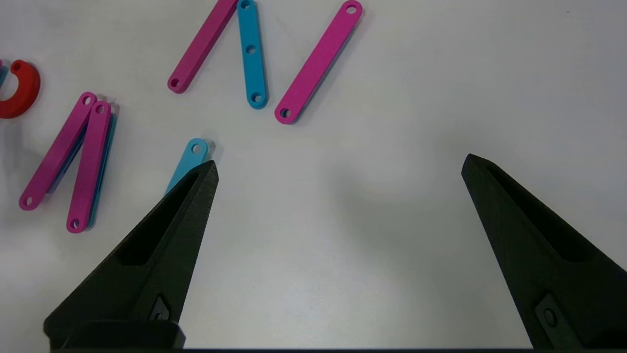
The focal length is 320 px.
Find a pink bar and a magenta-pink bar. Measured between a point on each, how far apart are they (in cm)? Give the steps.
Pink bar: pixel (66, 140), depth ≈ 31.0 cm
Magenta-pink bar: pixel (84, 195), depth ≈ 29.5 cm
Offset in the image plane ≈ 6.0 cm
Depth offset = 31.0 - 29.5 = 1.5 cm
Distance = sqrt(offset in the image plane^2 + depth offset^2) = sqrt(6.0^2 + 1.5^2) = 6.2 cm
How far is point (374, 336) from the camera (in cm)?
24.0
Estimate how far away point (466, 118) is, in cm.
26.2
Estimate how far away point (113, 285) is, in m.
0.069
